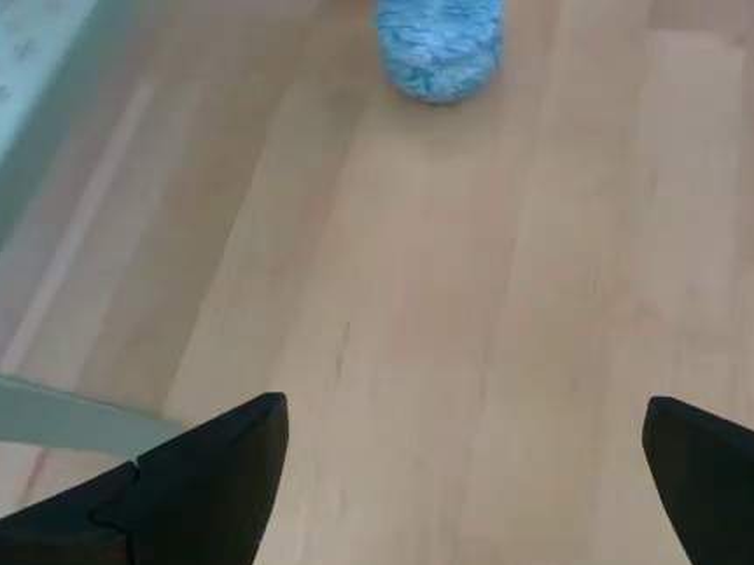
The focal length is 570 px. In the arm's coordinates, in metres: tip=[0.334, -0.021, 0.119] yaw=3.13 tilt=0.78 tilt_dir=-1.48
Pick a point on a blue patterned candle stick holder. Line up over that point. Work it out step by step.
Blue patterned candle stick holder: pixel (438, 34)
Where the gripper would land: (473, 499)
Gap right in the image ≈ -0.005 m
Gap up in the image ≈ 0.200 m
Image right, in the arm's axes = (cos(yaw), sin(yaw)) = (cos(3.13), sin(3.13)) = (-1.000, 0.012)
Image up, in the arm's axes = (-sin(yaw), cos(yaw)) = (-0.012, -1.000)
Move = gap right * image right + gap up * image up = -0.005 * (-1.000, 0.012) + 0.200 * (-0.012, -1.000) = (0.003, -0.200) m
New position = tip + move = (0.334, -0.021) + (0.003, -0.200) = (0.337, -0.221) m
Distance to move = sqrt(0.003^2 + (-0.200)^2) = 0.200 m
Lined up before the move (within 0.02 m)? 0.200 >= 0.02, so no
